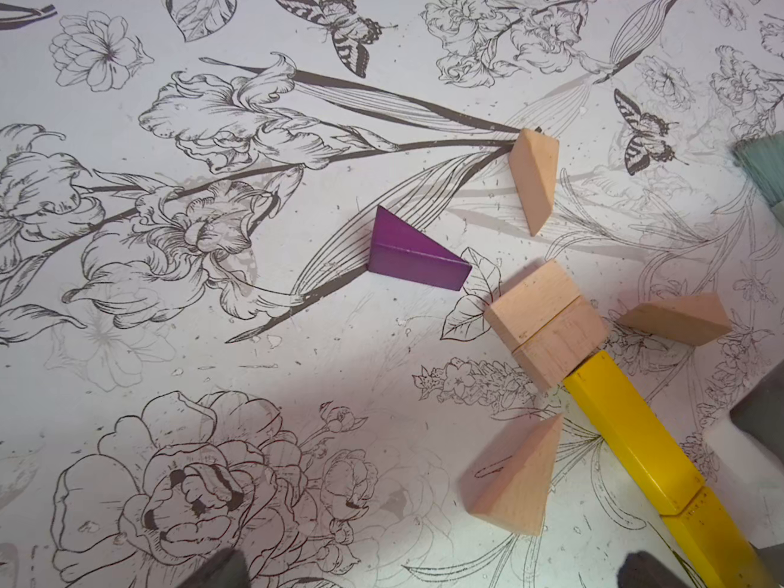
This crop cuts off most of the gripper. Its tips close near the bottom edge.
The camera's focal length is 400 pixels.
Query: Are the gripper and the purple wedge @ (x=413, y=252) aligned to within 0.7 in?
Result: No
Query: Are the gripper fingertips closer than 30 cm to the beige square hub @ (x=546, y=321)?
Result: Yes
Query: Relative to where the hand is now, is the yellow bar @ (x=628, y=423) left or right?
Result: Right
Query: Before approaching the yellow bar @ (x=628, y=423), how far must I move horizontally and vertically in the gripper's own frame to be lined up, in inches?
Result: 4 in right / 2 in down
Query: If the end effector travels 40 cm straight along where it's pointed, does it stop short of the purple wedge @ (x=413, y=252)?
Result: No
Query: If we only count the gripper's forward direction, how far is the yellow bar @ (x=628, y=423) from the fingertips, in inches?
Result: 5 in
